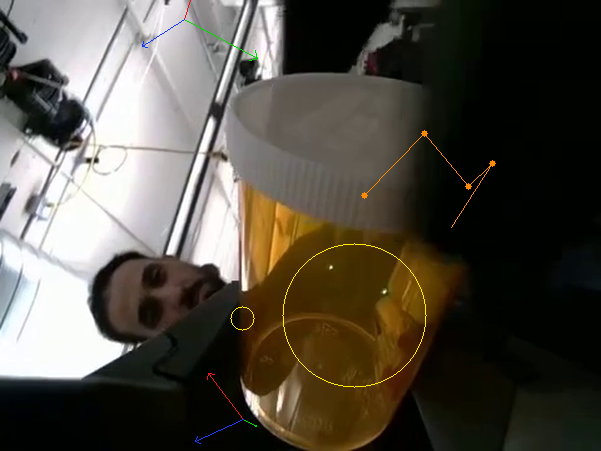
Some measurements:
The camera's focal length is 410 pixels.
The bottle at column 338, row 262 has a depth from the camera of 7 centimetres.
